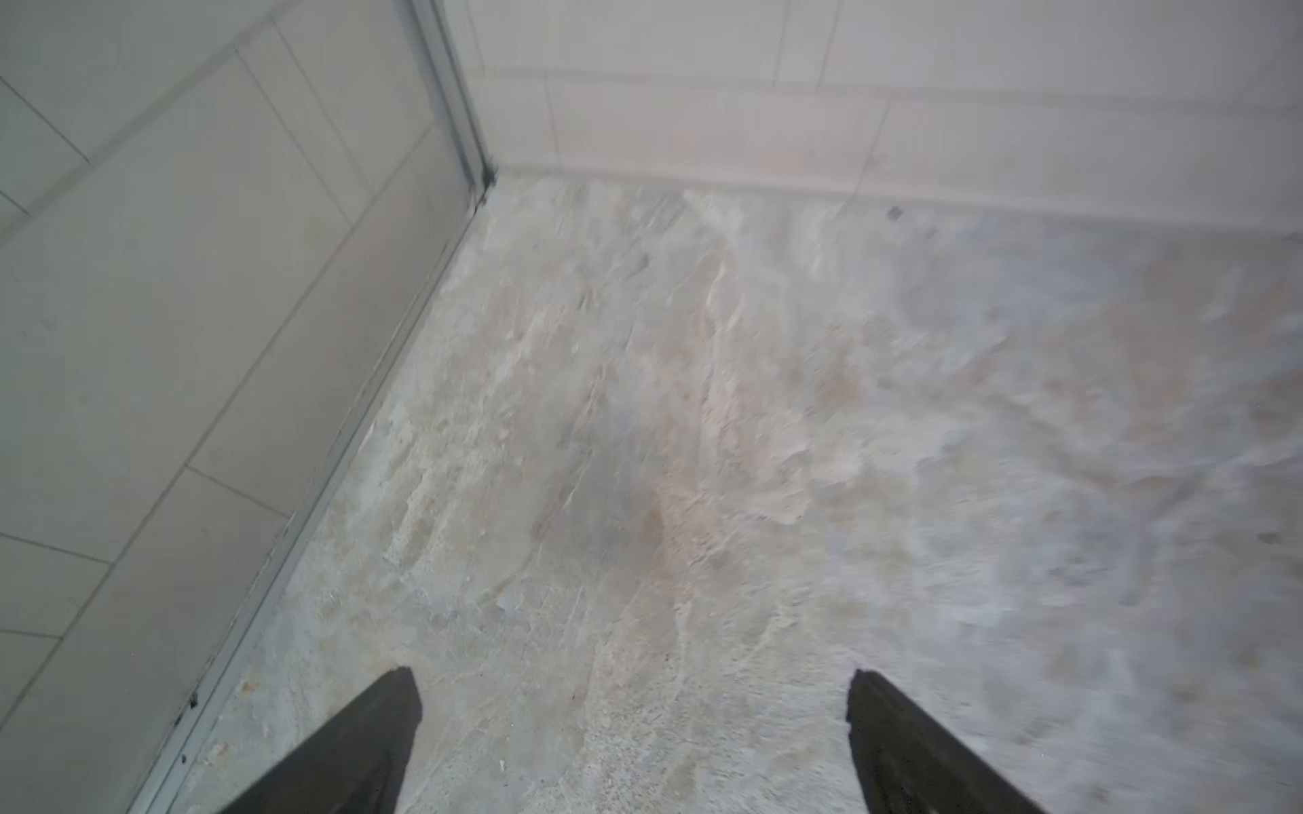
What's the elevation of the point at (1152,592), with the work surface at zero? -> 0.0 cm
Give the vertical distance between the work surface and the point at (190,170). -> 12.8 cm
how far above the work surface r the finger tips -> 16.0 cm
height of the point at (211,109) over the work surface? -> 14.0 cm
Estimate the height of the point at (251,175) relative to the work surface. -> 10.7 cm
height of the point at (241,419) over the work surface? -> 3.2 cm
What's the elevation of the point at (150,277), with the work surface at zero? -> 11.1 cm
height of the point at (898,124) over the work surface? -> 2.3 cm
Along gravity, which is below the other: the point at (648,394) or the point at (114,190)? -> The point at (648,394)
